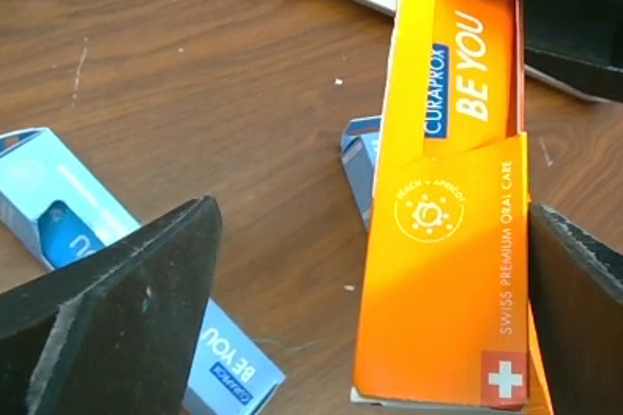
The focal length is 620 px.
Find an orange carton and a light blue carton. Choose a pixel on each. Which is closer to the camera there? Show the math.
Orange carton: pixel (443, 336), depth ~ 12.8 cm
Light blue carton: pixel (40, 190), depth ~ 26.5 cm
Comparison: 12.8 < 26.5
Closer to the camera: orange carton
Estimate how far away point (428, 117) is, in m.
0.159
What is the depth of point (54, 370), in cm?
7.7
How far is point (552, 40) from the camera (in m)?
0.206
